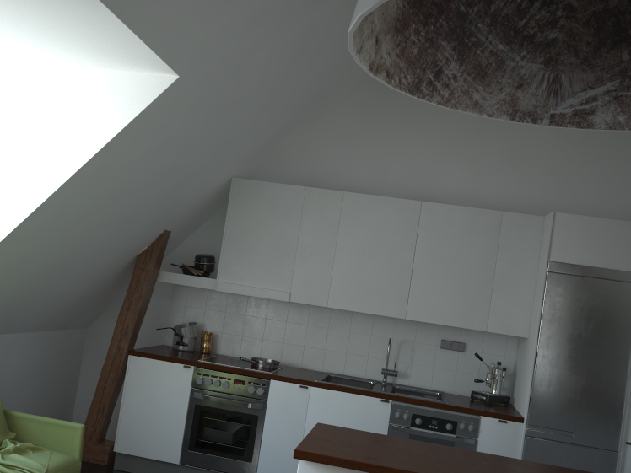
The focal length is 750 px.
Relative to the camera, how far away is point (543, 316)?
521 cm

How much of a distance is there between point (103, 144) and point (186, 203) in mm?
1719

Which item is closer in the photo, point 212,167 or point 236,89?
point 236,89

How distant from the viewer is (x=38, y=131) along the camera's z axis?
13.2 feet

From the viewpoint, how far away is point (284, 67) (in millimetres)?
4861

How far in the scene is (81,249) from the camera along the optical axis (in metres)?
4.91

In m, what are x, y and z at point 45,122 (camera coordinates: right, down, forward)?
(-1.46, -0.62, 4.02)

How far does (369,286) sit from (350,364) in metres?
0.80

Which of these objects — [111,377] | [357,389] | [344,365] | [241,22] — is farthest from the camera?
[344,365]

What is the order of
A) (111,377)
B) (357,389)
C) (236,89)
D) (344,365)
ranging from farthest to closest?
(344,365) → (111,377) → (357,389) → (236,89)

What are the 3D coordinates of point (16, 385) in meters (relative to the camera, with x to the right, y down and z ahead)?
(-2.20, 1.10, 5.41)

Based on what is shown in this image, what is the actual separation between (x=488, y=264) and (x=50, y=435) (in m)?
3.26

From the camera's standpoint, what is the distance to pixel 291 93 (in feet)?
17.5

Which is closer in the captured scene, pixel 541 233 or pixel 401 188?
pixel 541 233

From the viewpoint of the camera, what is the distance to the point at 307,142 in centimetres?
635

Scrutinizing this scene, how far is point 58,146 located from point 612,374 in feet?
12.6

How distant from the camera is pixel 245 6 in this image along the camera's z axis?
3.83 m

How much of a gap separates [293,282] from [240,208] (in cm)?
72

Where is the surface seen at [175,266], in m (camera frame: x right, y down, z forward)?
(-1.21, 0.26, 6.41)

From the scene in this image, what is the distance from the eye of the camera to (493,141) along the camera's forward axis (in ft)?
20.1

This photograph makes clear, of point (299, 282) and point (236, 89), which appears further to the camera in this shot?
point (299, 282)

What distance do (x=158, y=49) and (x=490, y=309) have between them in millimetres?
3204

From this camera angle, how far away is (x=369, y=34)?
1.20 meters
